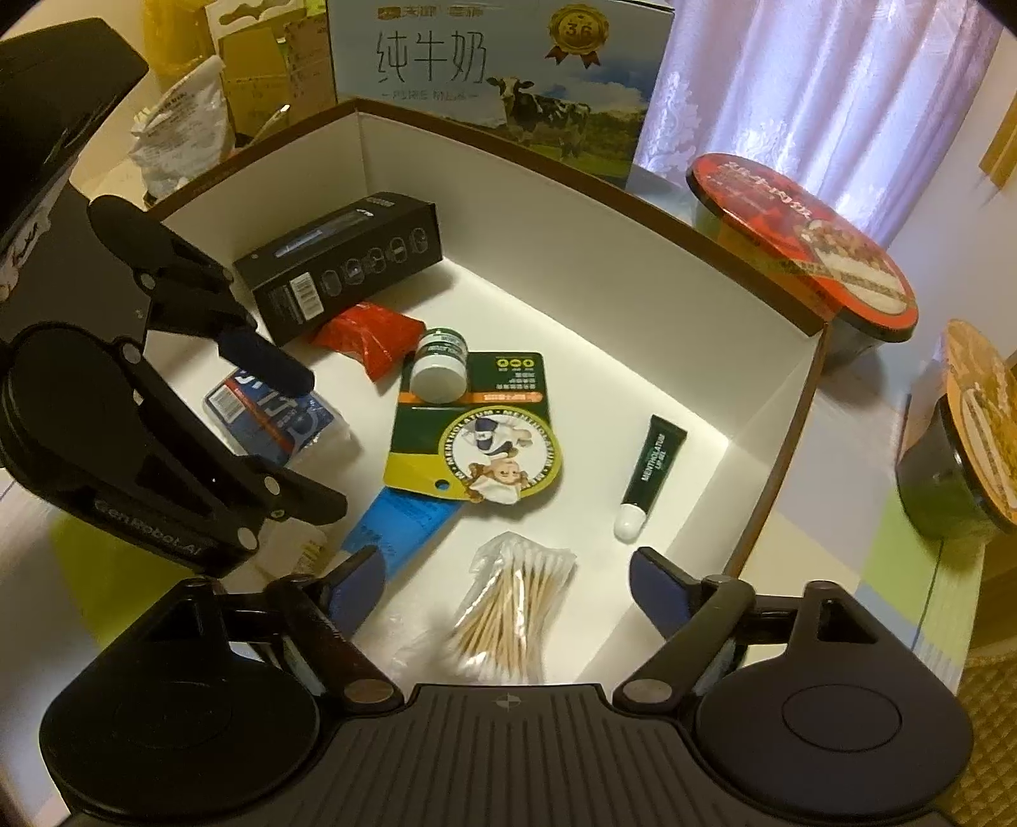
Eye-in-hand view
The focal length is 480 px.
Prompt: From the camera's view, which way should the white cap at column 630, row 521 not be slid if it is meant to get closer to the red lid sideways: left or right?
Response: left

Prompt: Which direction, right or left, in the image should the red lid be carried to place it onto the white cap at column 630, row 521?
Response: left

